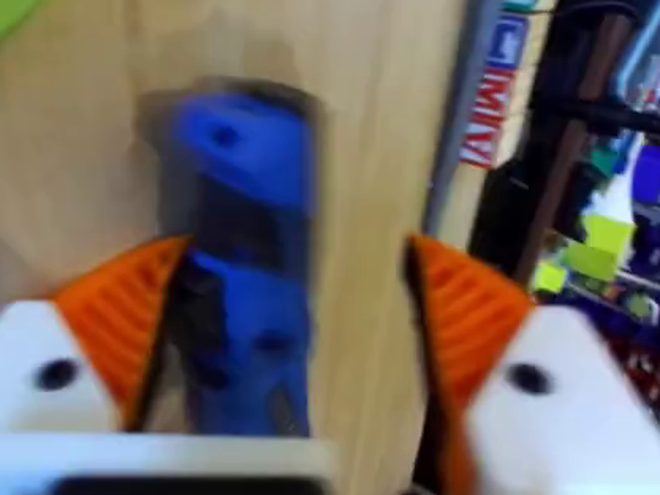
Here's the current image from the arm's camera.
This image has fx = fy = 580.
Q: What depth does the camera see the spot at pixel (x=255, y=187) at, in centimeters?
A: About 17.9 centimeters.
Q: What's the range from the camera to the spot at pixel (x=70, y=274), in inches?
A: About 6.6 inches.
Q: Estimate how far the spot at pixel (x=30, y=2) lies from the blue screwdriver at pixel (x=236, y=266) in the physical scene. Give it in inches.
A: About 3.9 inches.
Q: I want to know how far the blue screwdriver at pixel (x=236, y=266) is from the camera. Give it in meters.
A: About 0.187 meters.
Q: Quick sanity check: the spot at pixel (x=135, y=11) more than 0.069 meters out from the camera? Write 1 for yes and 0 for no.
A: 1
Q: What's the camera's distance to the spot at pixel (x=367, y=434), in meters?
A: About 0.451 meters.
